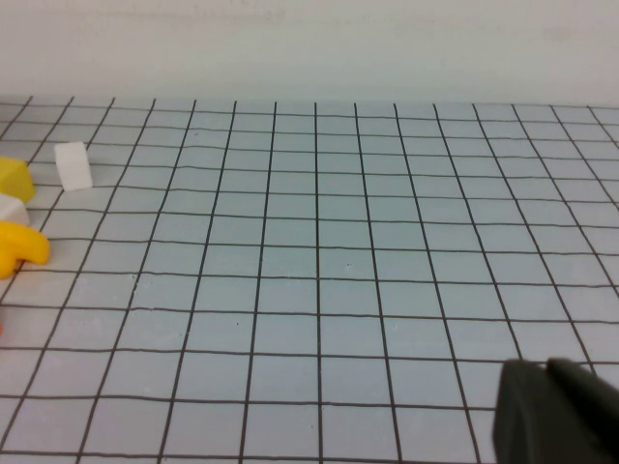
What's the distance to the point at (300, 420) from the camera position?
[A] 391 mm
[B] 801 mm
[A] 391 mm
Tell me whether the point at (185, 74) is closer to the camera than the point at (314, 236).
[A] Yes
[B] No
[B] No
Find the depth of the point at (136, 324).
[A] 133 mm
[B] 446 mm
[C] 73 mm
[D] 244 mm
[B] 446 mm
